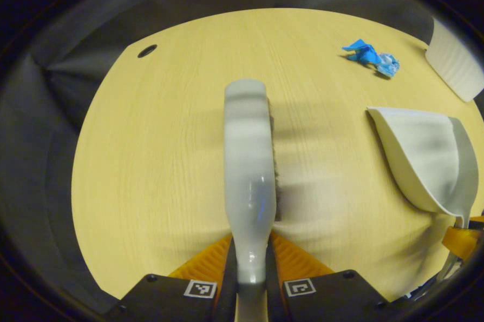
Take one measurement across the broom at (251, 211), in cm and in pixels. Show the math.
Physical size ~ 3.5 cm
Edges: (226, 213), (275, 211)
Size in the image = sqrt((275 - 226)**2 + (213 - 211)**2) = 49 px
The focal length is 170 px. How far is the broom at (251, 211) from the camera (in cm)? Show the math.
Depth = focal length * physical size / size in the image = 170 * 3.5 / 49 = 12.1 cm
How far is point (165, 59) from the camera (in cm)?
25.5
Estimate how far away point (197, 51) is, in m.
0.248
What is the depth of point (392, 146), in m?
0.132
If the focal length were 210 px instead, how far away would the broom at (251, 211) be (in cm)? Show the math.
Depth = focal length * physical size / size in the image = 210 * 3.5 / 49 = 15.0 cm
